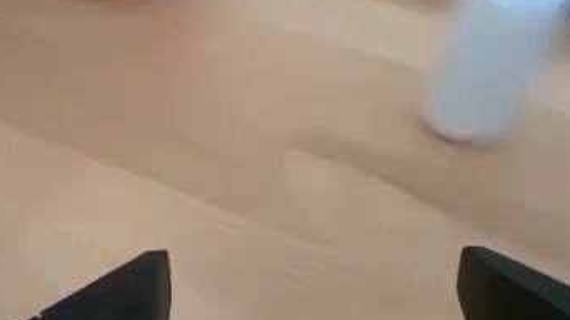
Operator: Find out if the spot at pixel (447, 274) is farther than 20 inches from the camera
Yes or no?
Robot: no
Operator: Estimate the camera's range to the spot at pixel (329, 29).
Robot: 9.0 inches
Operator: How much farther away does the spot at pixel (240, 104) sit than the spot at pixel (90, 319)?
Robot: 5.1 inches
Operator: How far away from the viewer does the spot at pixel (367, 67) sit?
Robot: 8.5 inches
Operator: Work out how far the spot at pixel (384, 187) is from the camera's viewpoint.
Robot: 7.1 inches
Operator: Guess how far the spot at pixel (229, 210) is from the lens.
Robot: 6.8 inches
